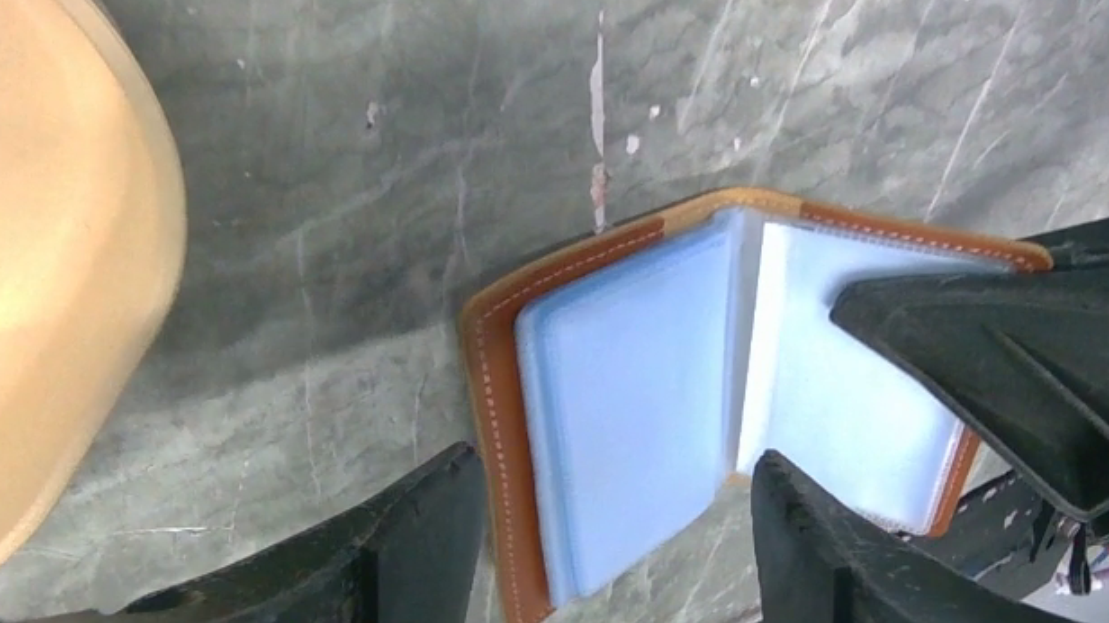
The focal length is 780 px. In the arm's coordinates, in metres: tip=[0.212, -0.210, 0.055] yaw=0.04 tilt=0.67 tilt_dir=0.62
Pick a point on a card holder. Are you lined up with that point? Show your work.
Card holder: pixel (631, 334)
Spot straight below the gripper: (548, 387)
Offset right in the image ≈ 0.023 m
Offset up in the image ≈ 0.005 m
Image right, in the arm's axes = (cos(yaw), sin(yaw)) = (cos(0.04), sin(0.04)) = (0.999, 0.040)
Image up, in the arm's axes = (-sin(yaw), cos(yaw)) = (-0.040, 0.999)
Move = offset right × image right + offset up × image up = 0.023 × (0.999, 0.040) + 0.005 × (-0.040, 0.999) = (0.023, 0.006) m
Target = tip + move = (0.212, -0.210) + (0.023, 0.006) = (0.235, -0.204) m
Length of the move = √(0.023² + 0.006²) = 0.024 m
Lined up (within 0.02 m)? 0.024 ≥ 0.02, so no
